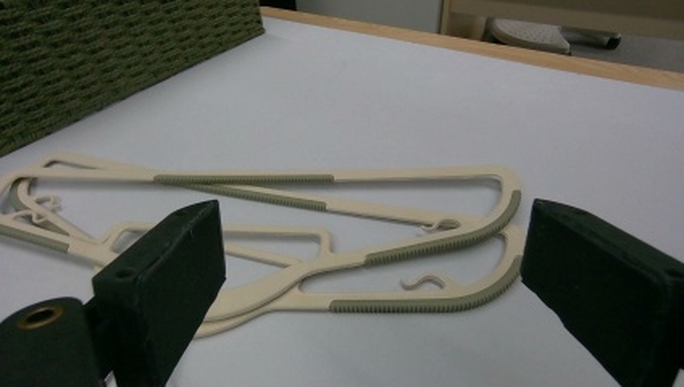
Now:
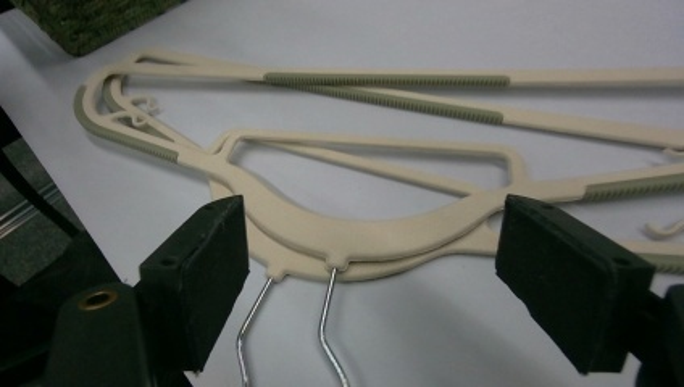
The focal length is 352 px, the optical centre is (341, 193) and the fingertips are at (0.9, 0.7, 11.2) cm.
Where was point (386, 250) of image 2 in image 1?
[219, 312]
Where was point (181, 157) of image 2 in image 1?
[71, 248]
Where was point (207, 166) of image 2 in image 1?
[93, 255]
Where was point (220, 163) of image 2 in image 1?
[104, 251]
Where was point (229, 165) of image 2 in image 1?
[112, 252]
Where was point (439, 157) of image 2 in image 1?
[276, 237]
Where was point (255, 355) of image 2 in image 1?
out of view
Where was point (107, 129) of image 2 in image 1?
[7, 227]
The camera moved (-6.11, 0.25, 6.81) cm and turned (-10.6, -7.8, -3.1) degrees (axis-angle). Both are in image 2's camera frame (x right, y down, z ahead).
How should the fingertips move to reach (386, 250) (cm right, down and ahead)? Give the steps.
Match in image 1: (219, 312)
Lens distortion: small
Corrected for the turn = (219, 312) rotated by (10.6, 7.8, 3.1) degrees = (270, 235)
Shift in x = 270 - 386 = -116 px
Pixels from centre = 270 - 341 = -71 px
Depth = (focal length * move right - pixels from centre * move ahead) / shift = (352 * (-6.11) - (-71) * 6.81) / (-116) = (-2150.72 - (-483.51)) / (-116) = -1667.21 / (-116) = 14.4 cm
Right of the camera = (x - centre x) * depth / focal length = (386 - 341) * 14.4 / 352 = 1.8 cm
Down from the camera = (y - centre y) * depth / focal length = (250 - 193) * 14.4 / 352 = 2.3 cm
From the fingertips = (right, down, depth) - fingertips = (1.8, 2.3, 14.4) - (0.9, 0.7, 11.2) = (0.9, 1.6, 3.2) cm
Between the fingers? no
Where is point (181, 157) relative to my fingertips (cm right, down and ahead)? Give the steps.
Match in image 1: (71, 248)
Lens distortion: small
Corrected for the turn = (71, 248) rotated by (10.6, 7.8, 3.1) degrees = (141, 168)
Shift in x = 141 - 181 = -40 px
Pixels from centre = 141 - 341 = -200 px
Depth = (focal length * move right - pixels from centre * move ahead) / shift = (352 * (-6.11) - (-200) * 6.81) / (-40) = (-2150.72 - (-1362)) / (-40) = -788.72 / (-40) = 19.7 cm
Right of the camera = (x - centre x) * depth / focal length = (181 - 341) * 19.7 / 352 = -9.0 cm
Down from the camera = (y - centre y) * depth / focal length = (157 - 193) * 19.7 / 352 = -2.0 cm
From the fingertips = (right, down, depth) - fingertips = (-9.0, -2.0, 19.7) - (0.9, 0.7, 11.2) = (-9.9, -2.7, 8.5) cm
Between the fingers? no
